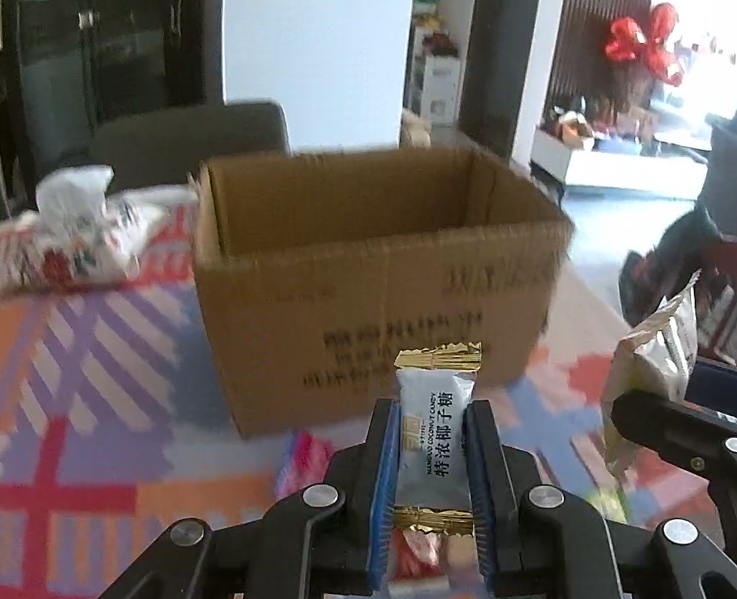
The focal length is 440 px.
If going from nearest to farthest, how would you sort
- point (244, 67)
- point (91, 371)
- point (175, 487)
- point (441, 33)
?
point (175, 487) < point (91, 371) < point (244, 67) < point (441, 33)

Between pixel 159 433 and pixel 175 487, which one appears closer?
pixel 175 487

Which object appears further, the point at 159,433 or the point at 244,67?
the point at 244,67

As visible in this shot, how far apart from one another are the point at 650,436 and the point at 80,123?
5.707 feet

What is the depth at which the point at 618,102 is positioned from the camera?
219.3 cm

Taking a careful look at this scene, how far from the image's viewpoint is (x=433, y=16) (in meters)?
3.413

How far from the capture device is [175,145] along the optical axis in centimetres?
66.7

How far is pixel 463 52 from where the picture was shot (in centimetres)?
314.6

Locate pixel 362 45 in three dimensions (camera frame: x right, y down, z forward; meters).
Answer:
(-0.042, -0.804, 1.247)

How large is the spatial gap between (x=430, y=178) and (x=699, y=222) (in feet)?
1.399

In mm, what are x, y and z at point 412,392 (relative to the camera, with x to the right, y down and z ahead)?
(12, 26, 123)

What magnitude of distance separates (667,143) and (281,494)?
320.9cm

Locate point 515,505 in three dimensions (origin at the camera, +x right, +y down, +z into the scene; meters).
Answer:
(0.027, 0.040, 0.075)

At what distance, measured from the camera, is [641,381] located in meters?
0.117

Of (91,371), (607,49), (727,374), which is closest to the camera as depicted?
(727,374)

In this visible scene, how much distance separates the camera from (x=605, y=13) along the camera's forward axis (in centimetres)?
188.3

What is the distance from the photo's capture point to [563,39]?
201.0 cm

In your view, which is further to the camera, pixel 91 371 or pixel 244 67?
pixel 244 67

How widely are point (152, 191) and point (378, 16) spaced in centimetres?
98.3

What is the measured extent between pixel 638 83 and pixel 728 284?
2.234 meters

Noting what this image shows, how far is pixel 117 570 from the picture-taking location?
0.688 feet

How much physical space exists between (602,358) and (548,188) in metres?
2.363

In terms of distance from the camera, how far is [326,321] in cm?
24.6
